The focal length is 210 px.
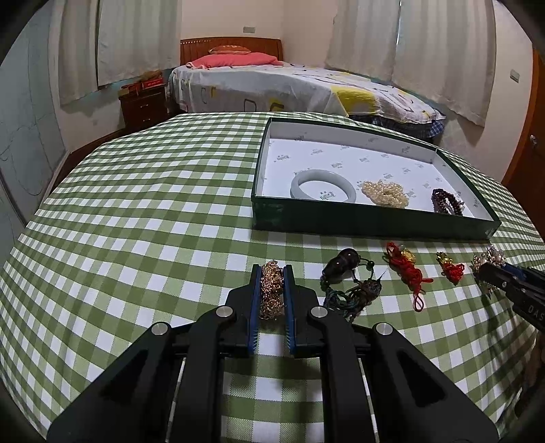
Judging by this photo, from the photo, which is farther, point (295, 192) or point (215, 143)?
point (215, 143)

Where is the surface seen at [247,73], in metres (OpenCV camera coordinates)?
(-0.107, -0.629, 0.738)

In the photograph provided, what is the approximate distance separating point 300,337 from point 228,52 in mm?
2362

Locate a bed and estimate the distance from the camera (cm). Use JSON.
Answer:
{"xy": [290, 85], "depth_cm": 58.7}

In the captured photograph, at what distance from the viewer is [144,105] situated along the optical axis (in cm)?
147.2

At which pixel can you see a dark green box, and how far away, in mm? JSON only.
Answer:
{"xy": [375, 223], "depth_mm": 165}

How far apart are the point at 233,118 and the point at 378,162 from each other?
289mm

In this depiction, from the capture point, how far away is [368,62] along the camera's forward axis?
1368 millimetres

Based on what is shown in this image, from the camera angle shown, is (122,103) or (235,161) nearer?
(235,161)

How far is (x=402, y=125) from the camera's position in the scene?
0.79 metres

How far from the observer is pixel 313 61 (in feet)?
6.32

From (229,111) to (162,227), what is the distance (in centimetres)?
95.0

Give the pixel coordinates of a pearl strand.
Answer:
(385, 193)

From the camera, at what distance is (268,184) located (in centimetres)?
22.6

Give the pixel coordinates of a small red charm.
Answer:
(450, 268)

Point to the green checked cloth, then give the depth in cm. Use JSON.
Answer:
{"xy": [153, 204], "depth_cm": 19.5}

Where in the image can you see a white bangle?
[323, 181]

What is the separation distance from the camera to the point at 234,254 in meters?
0.16

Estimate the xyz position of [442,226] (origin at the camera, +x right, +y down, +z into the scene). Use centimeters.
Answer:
(17.4, 0.7, 16.3)

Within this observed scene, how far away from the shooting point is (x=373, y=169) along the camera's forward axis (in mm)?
270

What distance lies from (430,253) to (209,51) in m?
2.58

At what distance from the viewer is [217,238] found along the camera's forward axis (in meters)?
0.17

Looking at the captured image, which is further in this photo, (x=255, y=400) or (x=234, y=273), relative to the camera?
(x=234, y=273)
